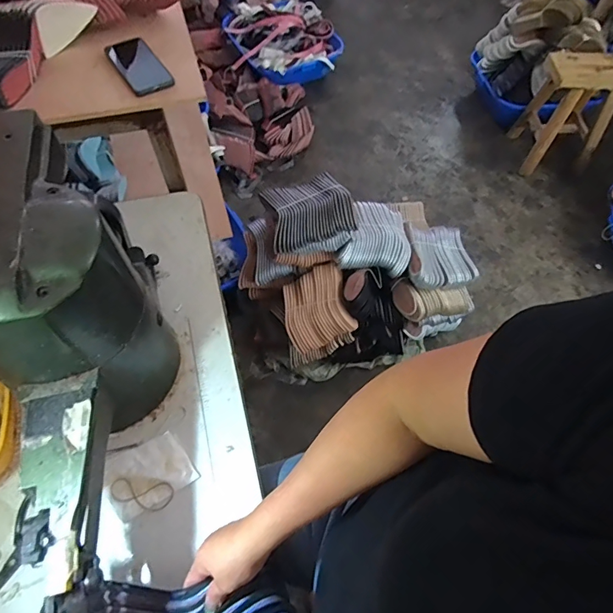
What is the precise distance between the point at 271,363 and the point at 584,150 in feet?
5.726

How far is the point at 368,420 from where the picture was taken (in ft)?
1.278

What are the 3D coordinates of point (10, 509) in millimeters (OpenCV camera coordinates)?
(-413, 283, 596)

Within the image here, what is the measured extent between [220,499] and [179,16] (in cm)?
101.2

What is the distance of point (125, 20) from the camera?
0.868m

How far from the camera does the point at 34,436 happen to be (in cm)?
47.5

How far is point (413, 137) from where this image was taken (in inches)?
85.49

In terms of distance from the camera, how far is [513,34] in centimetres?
194.7

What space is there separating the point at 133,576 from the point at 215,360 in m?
0.320

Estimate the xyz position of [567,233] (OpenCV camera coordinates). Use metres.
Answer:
(1.127, -0.314, 1.845)

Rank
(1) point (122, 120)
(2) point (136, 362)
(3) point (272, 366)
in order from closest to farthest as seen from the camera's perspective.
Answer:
(2) point (136, 362) < (1) point (122, 120) < (3) point (272, 366)

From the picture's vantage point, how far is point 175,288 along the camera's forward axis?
0.802 metres

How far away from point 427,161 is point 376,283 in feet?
3.308

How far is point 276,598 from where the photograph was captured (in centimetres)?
51.5

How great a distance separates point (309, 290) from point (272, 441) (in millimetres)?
502

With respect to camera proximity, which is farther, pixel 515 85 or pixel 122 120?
pixel 515 85

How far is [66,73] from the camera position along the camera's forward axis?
0.825m

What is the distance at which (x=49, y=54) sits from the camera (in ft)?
2.720

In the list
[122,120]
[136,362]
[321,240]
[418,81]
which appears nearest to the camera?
[136,362]

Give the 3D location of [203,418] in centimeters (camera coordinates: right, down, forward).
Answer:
(-16.3, 17.7, 67.5)

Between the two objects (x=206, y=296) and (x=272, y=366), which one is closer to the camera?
(x=206, y=296)

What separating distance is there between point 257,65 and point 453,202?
3.929ft
